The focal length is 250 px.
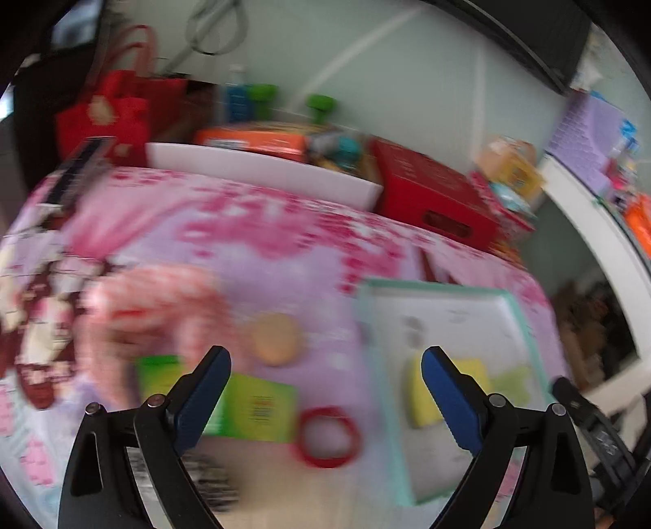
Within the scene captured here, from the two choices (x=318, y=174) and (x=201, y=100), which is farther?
(x=201, y=100)

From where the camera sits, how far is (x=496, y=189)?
54.5 cm

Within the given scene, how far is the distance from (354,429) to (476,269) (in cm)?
36.5

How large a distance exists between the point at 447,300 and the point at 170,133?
0.58m

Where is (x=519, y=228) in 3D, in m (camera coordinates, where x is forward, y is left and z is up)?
(0.574, -0.591, 0.156)

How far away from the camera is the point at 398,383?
229mm

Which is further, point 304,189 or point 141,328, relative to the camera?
point 304,189

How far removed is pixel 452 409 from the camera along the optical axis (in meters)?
0.07

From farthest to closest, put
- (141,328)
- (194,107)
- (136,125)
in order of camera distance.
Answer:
1. (194,107)
2. (136,125)
3. (141,328)

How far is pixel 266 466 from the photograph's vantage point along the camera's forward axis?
15.3cm

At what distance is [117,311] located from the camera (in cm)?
12.8

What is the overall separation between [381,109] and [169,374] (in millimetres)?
706

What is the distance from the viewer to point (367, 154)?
0.49 metres

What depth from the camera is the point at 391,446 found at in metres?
0.17

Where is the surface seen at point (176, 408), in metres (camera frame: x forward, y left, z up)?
(0.063, 0.048, -0.042)

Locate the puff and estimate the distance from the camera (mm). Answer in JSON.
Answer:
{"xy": [277, 339], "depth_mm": 212}

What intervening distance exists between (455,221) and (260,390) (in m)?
0.52

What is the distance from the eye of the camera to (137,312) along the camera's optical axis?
0.470ft
